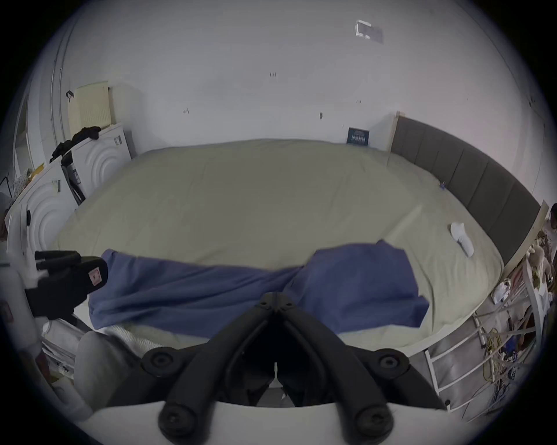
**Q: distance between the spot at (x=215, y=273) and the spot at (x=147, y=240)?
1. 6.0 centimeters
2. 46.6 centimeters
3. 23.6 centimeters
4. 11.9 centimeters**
3

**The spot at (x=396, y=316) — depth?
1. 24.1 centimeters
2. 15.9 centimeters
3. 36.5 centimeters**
2

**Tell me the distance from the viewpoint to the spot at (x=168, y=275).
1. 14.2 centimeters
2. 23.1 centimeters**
2

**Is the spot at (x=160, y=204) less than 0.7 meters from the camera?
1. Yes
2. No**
1

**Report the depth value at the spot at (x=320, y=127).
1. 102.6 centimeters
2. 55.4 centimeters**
1

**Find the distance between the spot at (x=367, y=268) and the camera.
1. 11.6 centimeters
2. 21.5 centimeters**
2

